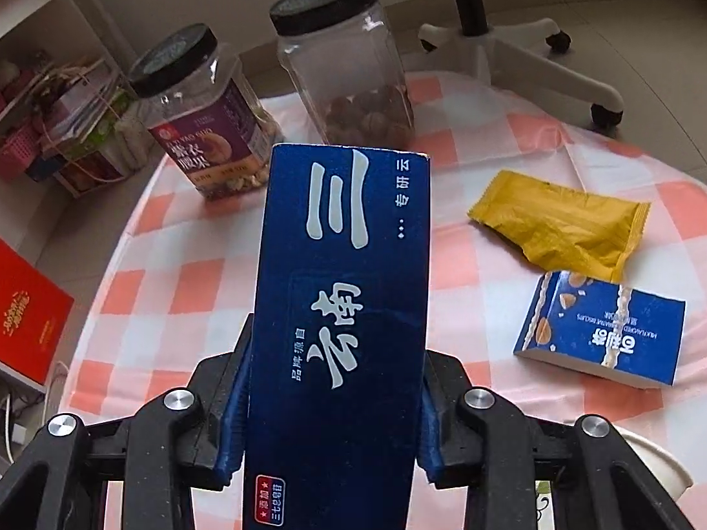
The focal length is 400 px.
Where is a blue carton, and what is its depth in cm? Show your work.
Pixel: (339, 322)
Edge pixels: (251, 343), (423, 358)
Size in the image = √((423 − 251)² + (358 − 343)²) = 173 px
Real size ≈ 3.9 cm
Distance from the camera = focal length × real size / size in the image = 400 × 3.9 / 173 = 9.0 cm
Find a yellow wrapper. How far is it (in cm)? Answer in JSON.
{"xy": [562, 228], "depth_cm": 23.8}
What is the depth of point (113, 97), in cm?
108.0
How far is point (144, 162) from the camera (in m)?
1.167
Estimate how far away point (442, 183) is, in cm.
32.2
